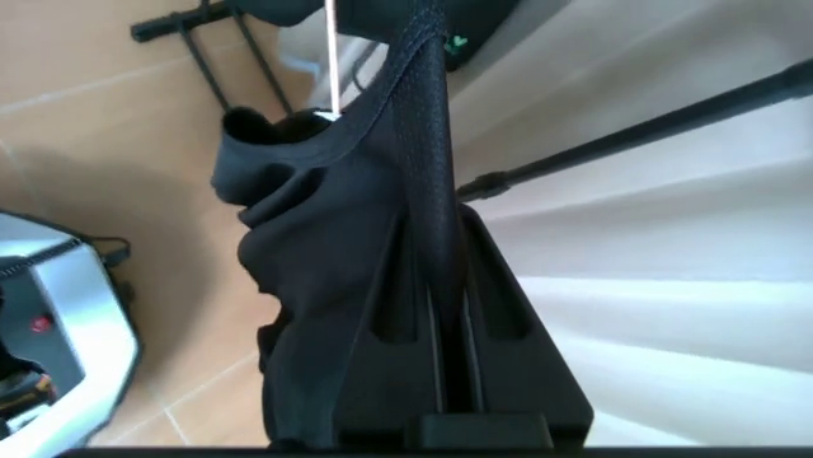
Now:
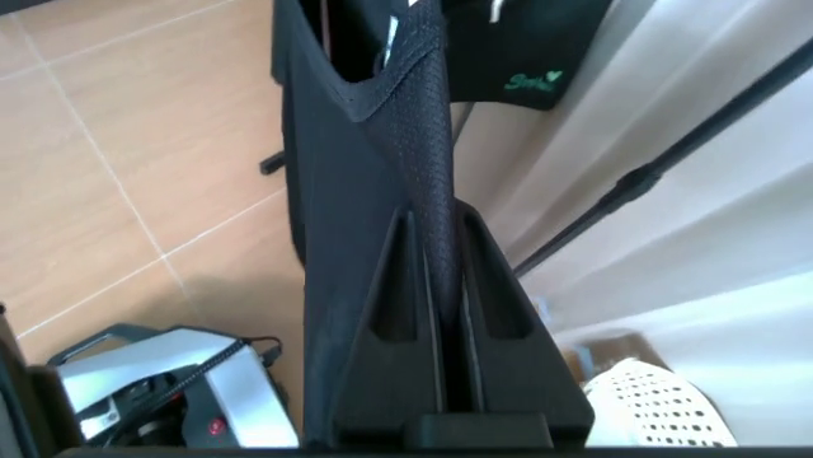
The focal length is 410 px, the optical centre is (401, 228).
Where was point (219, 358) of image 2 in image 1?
[48, 253]
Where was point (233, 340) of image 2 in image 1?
[69, 236]
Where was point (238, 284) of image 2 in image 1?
[88, 167]
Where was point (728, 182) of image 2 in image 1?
[578, 191]
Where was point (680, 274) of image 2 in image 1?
[523, 252]
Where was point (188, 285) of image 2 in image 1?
[19, 156]
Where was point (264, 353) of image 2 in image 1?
[108, 253]
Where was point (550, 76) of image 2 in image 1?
[456, 41]
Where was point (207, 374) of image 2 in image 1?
[32, 269]
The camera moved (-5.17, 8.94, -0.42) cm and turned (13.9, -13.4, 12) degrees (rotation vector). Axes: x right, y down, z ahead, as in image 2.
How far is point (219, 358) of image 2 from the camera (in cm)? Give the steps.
In image 1: (48, 253)
Lens distortion: small
Without the rotation = (48, 253) rotated by (-13.9, 13.4, -12) degrees = (194, 403)
Disparity in y = 403 - 358 = 45 px
Pixels from centre = 403 - 228 = 175 px
Depth = (focal length * move down - pixels from centre * move ahead) / disparity = (410 * 8.94 - 175 * (-0.42)) / 45 = (3665.4 - (-73.5)) / 45 = 3738.9 / 45 = 83.1 cm
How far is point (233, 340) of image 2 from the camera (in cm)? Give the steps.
In image 1: (69, 236)
Lens distortion: small
Without the rotation = (69, 236) rotated by (-13.9, 13.4, -12) degrees = (210, 384)
Disparity in y = 384 - 340 = 44 px
Pixels from centre = 384 - 228 = 156 px
Depth = (focal length * move down - pixels from centre * move ahead) / disparity = (410 * 8.94 - 156 * (-0.42)) / 44 = (3665.4 - (-65.52)) / 44 = 3730.92 / 44 = 84.8 cm
